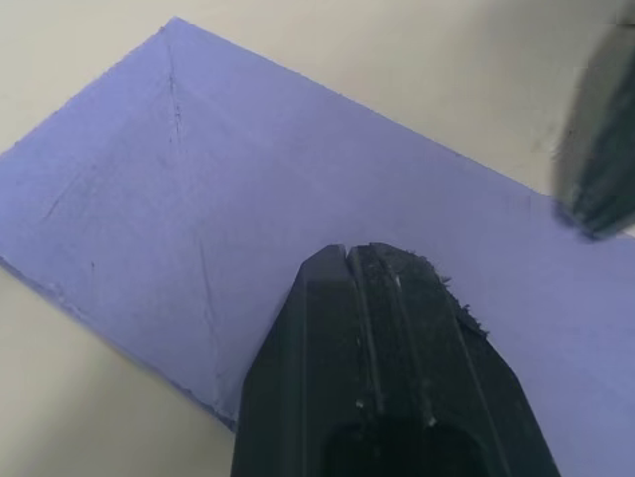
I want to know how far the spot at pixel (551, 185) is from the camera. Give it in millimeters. 108 mm
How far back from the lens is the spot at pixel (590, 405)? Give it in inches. 3.4 in
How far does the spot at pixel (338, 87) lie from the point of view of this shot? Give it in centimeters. 12.1 cm
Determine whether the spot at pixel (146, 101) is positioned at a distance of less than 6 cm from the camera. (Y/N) N
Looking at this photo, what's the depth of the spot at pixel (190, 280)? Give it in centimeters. 9.3 cm
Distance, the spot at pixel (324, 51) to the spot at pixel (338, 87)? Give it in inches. 0.5 in
